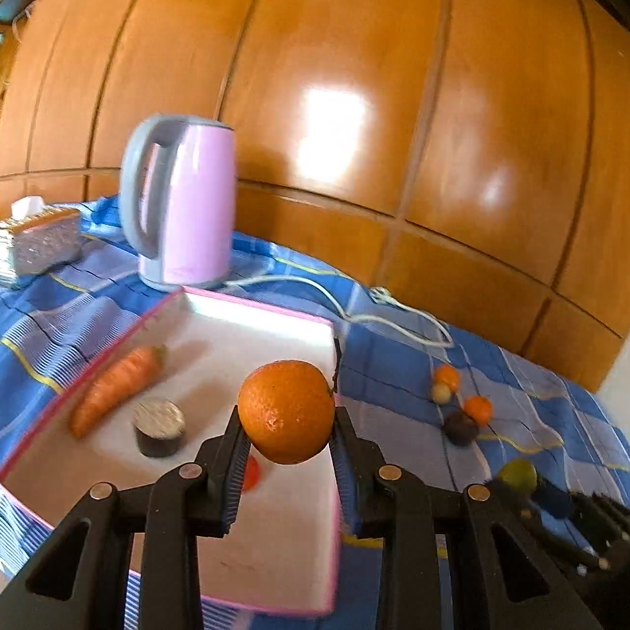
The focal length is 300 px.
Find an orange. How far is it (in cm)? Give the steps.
Location: (284, 401)
Endpoints: (268, 363), (307, 458)
Size in the image = sqrt((307 - 268)^2 + (458 - 363)^2) = 103 px
Physical size: about 3.7 cm
Depth = focal length * physical size / size in the image = 300 * 3.7 / 103 = 10.8 cm
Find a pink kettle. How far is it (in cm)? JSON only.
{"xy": [175, 213], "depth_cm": 34.0}
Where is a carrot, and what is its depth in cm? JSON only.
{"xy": [137, 370], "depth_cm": 20.8}
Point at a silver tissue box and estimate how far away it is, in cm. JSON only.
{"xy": [53, 231], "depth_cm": 35.7}
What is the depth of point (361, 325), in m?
0.420
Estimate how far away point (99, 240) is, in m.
0.509
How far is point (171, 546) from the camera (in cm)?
4.9
